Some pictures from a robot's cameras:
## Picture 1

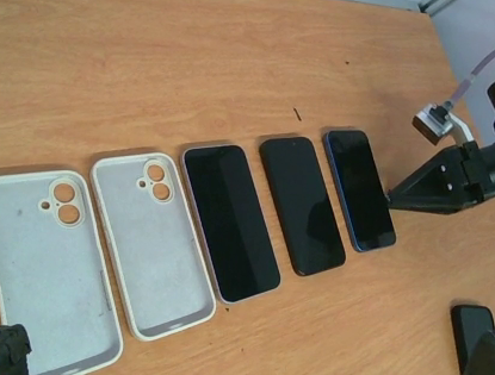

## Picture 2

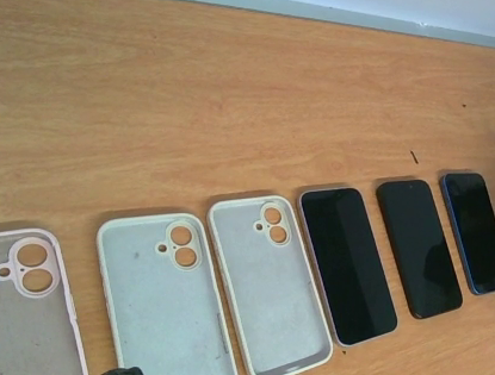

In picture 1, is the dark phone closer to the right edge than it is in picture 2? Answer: no
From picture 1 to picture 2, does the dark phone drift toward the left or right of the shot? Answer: right
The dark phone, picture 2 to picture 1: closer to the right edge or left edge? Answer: left edge
